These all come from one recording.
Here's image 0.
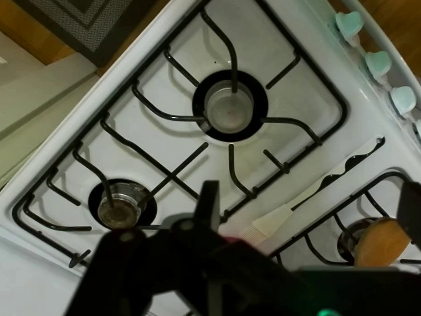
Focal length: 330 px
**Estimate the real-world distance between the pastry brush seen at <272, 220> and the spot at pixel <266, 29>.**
Estimated: 27.7 centimeters.

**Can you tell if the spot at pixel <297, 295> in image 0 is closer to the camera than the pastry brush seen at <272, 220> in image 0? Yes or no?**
Yes

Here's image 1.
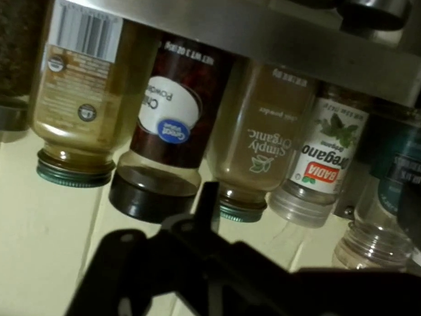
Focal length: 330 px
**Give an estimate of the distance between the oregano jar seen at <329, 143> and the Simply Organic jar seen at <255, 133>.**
The distance is about 4.9 centimeters.

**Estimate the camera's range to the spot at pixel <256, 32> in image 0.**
Depth: 40.0 centimeters.

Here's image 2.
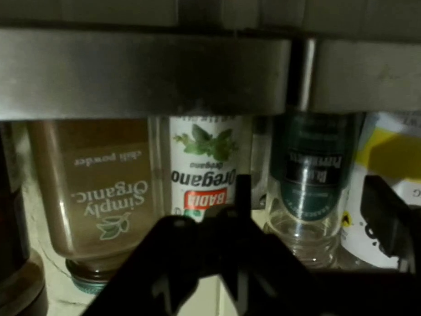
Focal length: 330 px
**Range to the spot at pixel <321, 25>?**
That's 18.6 centimeters.

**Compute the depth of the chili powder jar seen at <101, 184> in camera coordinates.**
That's 14.0 centimeters.

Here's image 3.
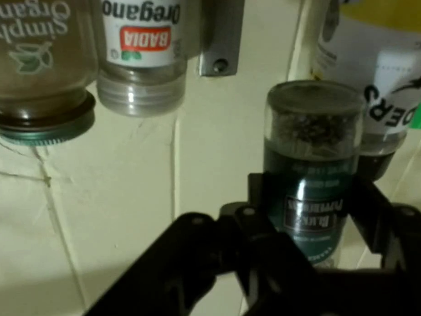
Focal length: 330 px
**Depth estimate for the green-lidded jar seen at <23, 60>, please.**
Somewhere near 12.9 centimeters.

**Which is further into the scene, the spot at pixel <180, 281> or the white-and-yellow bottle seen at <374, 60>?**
The white-and-yellow bottle seen at <374, 60> sits farther back.

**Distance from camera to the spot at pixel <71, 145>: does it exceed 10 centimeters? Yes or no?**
Yes

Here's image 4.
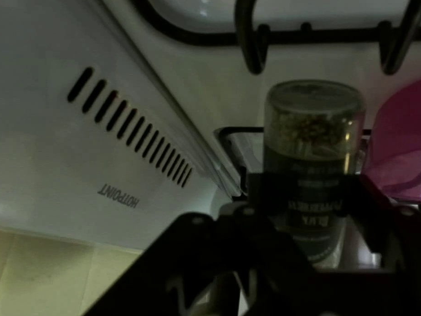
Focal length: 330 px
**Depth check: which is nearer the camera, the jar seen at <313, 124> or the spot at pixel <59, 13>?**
It looks like the jar seen at <313, 124> is nearer.

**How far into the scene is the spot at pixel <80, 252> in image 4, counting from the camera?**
Close to 28.3 centimeters.

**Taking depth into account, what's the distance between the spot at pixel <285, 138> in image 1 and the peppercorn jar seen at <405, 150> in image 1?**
approx 7.6 centimeters

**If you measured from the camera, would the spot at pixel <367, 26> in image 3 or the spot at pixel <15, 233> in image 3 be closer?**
The spot at pixel <367, 26> in image 3, I think.

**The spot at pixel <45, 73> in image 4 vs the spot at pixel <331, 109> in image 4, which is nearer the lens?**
The spot at pixel <331, 109> in image 4 is nearer the lens.

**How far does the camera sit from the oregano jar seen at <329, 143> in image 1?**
I'd say 20.4 centimeters.

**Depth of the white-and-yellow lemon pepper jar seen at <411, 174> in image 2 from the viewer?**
Close to 15.6 centimeters.

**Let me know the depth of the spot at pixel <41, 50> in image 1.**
It's about 18.1 centimeters away.

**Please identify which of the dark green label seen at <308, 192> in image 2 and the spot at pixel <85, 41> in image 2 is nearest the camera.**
Looks like the spot at pixel <85, 41> in image 2.

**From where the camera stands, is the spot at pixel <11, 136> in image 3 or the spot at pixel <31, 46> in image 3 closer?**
Pretty sure it's the spot at pixel <31, 46> in image 3.

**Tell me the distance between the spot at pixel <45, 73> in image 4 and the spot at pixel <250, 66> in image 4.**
They're about 9.0 centimeters apart.

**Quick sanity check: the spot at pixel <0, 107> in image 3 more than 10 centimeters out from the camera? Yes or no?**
Yes

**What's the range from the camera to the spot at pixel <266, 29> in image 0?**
39.7 centimeters from the camera.

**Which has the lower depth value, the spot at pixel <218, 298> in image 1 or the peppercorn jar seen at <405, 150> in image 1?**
Pretty sure it's the spot at pixel <218, 298> in image 1.

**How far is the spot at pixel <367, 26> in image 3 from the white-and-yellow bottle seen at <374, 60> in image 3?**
Best guess: 1.7 centimeters.

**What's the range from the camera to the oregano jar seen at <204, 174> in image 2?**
I'd estimate 15.7 centimeters.

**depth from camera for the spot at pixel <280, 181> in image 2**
About 16.8 centimeters from the camera.

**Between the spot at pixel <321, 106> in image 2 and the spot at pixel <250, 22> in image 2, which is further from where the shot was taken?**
That's the spot at pixel <250, 22> in image 2.

